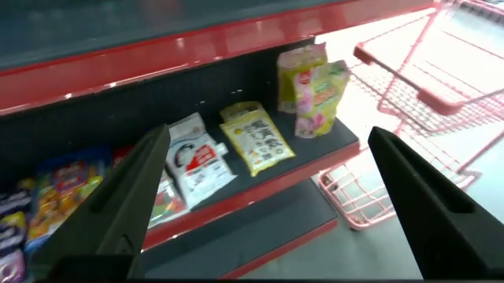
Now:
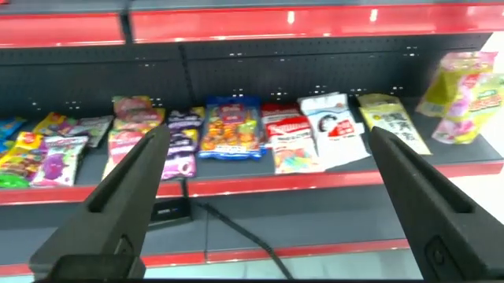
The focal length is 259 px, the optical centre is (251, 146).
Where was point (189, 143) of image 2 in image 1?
[14, 233]
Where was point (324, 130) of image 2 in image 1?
[180, 164]
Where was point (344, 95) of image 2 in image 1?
[199, 117]
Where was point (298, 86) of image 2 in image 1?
[148, 119]
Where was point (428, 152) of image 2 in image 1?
[292, 154]
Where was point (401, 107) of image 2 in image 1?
[262, 111]
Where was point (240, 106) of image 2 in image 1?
[81, 163]
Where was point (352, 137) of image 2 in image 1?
[214, 163]
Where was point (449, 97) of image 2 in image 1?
[299, 93]
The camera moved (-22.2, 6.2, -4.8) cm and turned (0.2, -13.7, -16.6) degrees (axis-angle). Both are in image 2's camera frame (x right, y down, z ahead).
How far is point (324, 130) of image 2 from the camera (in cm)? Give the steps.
Same point in image 1: (180, 164)
Lens distortion: small
Without the rotation = (180, 164) rotated by (-0.2, 13.7, 16.6) degrees = (241, 153)
Disparity in x = 241 - 324 = -83 px
Pixels from centre = 241 - 251 = -10 px
Depth = (focal length * move right - pixels from centre * move ahead) / disparity = (259 * (-22.2) - (-10) * (-4.8)) / (-83) = (-5749.8 - 48) / (-83) = -5797.8 / (-83) = 69.9 cm
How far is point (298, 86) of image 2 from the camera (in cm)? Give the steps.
Same point in image 1: (148, 119)
Lens distortion: small
Without the rotation = (148, 119) rotated by (-0.2, 13.7, 16.6) degrees = (225, 103)
Disparity in x = 225 - 298 = -73 px
Pixels from centre = 225 - 251 = -26 px
Depth = (focal length * move right - pixels from centre * move ahead) / disparity = (259 * (-22.2) - (-26) * (-4.8)) / (-73) = (-5749.8 - 124.8) / (-73) = -5874.6 / (-73) = 80.5 cm
